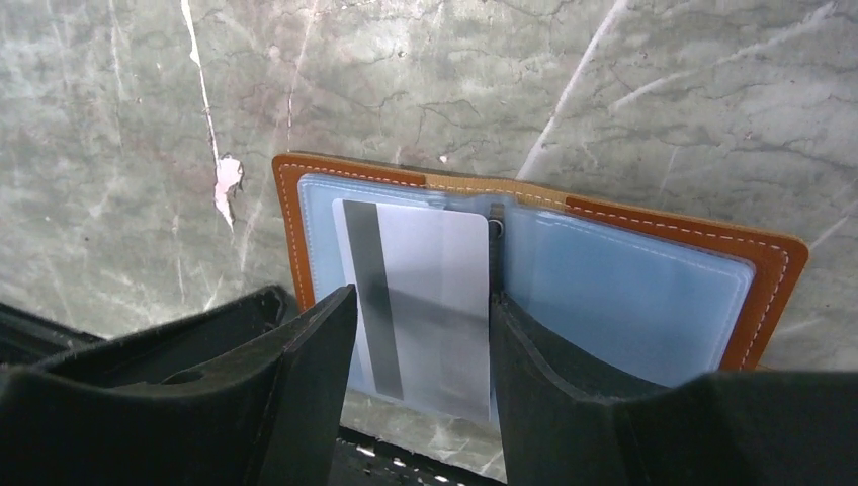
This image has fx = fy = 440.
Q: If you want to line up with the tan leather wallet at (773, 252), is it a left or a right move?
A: right
